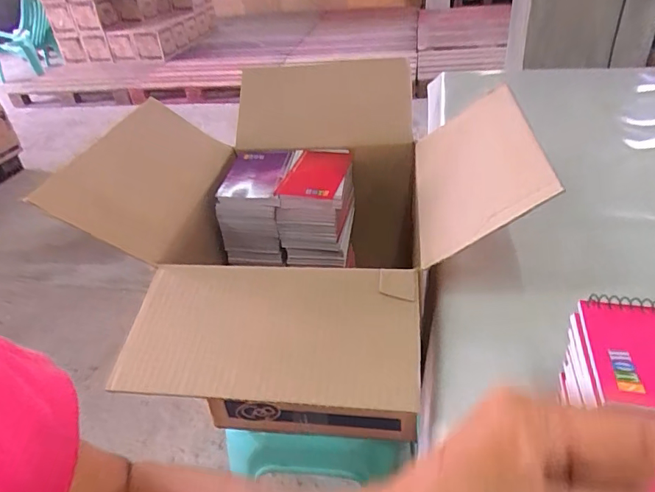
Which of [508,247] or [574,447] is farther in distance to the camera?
[508,247]

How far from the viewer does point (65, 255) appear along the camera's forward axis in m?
1.869

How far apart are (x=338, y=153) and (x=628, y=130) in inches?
16.56

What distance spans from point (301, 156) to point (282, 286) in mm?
268

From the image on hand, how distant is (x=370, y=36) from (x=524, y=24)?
1.886 meters

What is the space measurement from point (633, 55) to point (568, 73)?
0.159m

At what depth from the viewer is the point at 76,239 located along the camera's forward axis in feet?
6.346

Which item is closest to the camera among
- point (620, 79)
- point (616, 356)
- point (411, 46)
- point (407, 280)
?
point (616, 356)

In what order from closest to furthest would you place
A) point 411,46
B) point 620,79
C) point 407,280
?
point 407,280 < point 620,79 < point 411,46

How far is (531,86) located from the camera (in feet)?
3.055

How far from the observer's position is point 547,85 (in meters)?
0.923

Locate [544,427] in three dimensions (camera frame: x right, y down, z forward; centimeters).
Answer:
(8.1, 6.7, 17.8)

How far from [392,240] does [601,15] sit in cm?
58.9

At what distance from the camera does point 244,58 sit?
2705mm

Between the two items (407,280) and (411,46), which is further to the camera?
(411,46)

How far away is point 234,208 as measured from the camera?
607mm

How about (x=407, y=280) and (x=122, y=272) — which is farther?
(x=122, y=272)

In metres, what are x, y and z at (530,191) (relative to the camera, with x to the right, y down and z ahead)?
(0.173, -0.047, 0.405)

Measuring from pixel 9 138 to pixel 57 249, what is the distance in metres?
0.697

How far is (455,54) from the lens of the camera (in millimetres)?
2447

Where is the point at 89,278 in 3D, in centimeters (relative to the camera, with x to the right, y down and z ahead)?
(-87.5, 11.7, 171.2)

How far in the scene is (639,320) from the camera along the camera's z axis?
30.3 centimetres

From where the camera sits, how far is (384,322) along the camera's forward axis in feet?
1.364
